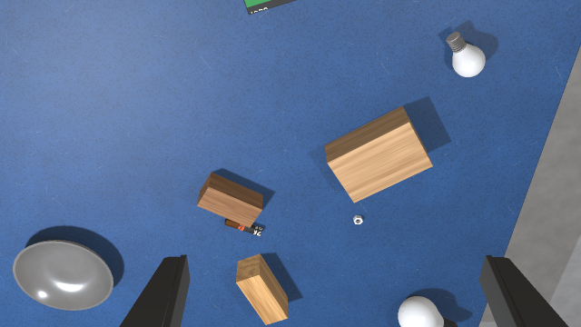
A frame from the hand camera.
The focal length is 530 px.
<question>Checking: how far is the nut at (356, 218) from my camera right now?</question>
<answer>Roughly 0.627 m</answer>
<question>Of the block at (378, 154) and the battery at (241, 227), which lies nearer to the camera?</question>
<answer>The block</answer>
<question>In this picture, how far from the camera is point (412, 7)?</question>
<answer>Roughly 0.494 m</answer>
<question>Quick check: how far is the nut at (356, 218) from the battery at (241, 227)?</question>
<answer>Roughly 0.135 m</answer>
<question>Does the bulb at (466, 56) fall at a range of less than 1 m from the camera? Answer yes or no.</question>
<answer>Yes</answer>
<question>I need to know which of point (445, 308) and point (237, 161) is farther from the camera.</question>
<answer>Point (445, 308)</answer>
